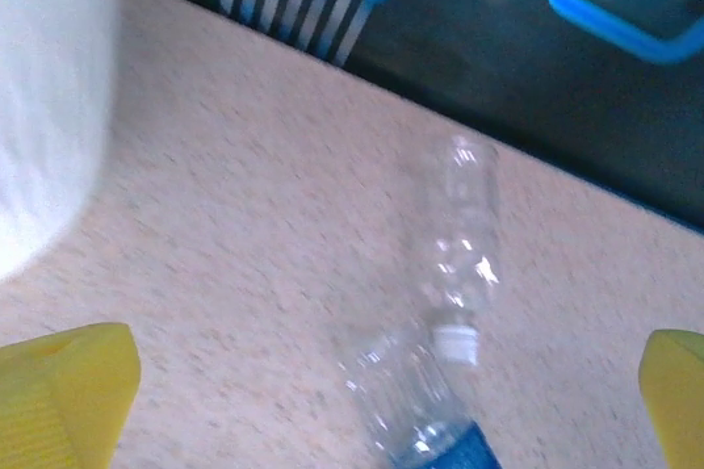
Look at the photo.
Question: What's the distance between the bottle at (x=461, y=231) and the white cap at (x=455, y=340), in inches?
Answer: It's about 2.9 in.

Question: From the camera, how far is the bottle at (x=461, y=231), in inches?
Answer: Somewhere near 14.2 in.

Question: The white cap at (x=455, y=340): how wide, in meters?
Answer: Close to 0.029 m.

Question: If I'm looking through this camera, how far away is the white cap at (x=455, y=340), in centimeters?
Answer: About 34.3 cm.

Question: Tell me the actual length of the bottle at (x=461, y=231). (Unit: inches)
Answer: My estimate is 6.6 in.

